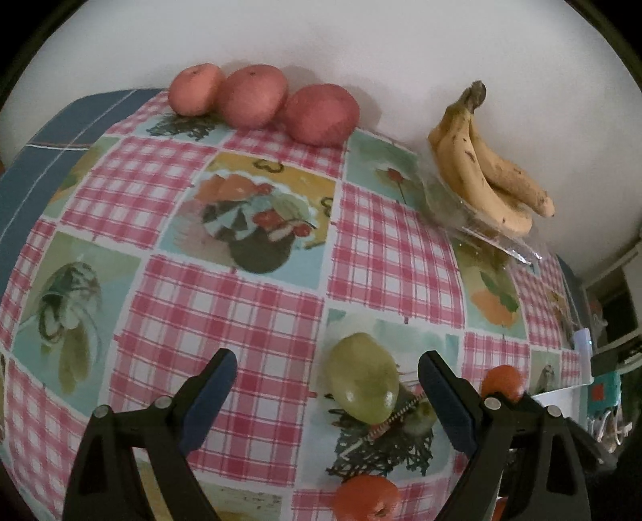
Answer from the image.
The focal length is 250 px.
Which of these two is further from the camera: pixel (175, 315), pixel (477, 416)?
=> pixel (175, 315)
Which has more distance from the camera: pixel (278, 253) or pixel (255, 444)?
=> pixel (278, 253)
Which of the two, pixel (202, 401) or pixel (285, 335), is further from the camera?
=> pixel (285, 335)
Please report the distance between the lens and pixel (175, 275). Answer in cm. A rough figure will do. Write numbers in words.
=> fourteen centimetres
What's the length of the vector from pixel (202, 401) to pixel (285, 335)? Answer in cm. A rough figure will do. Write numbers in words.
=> eight centimetres
